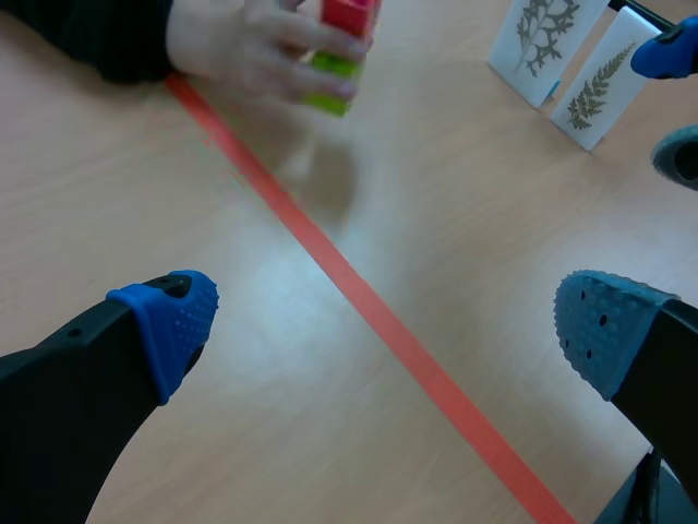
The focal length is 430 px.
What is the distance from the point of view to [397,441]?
264 mm

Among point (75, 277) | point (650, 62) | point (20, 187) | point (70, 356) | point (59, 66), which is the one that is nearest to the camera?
point (70, 356)

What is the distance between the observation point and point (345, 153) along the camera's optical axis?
371 millimetres

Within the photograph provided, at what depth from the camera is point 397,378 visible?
0.931 feet

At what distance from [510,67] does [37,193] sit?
0.450 metres

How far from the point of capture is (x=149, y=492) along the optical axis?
9.27 inches

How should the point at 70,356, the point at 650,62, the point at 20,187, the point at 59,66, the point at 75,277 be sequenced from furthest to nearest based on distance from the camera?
1. the point at 59,66
2. the point at 20,187
3. the point at 75,277
4. the point at 650,62
5. the point at 70,356

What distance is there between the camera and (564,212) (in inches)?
14.53

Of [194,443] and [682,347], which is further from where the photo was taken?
[194,443]

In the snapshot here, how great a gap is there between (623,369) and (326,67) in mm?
279

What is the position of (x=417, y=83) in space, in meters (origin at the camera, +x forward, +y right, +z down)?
(0.425, 0.064, -0.186)

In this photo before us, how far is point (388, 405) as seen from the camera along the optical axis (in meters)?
0.274

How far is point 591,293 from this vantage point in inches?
3.89

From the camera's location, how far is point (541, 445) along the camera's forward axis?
0.272 metres

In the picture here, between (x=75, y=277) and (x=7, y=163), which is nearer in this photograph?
(x=75, y=277)

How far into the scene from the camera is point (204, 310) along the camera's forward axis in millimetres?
105

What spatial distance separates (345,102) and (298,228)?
10.0cm

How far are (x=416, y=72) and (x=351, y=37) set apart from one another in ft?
0.548

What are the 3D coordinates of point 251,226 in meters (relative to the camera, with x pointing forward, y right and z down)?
(0.326, -0.077, -0.033)

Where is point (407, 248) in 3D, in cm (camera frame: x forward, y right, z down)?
(33.3, 4.2, -1.7)

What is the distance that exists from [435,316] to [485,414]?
73 mm

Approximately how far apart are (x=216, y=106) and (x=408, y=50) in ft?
0.688

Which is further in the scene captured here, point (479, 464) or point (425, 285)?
point (425, 285)
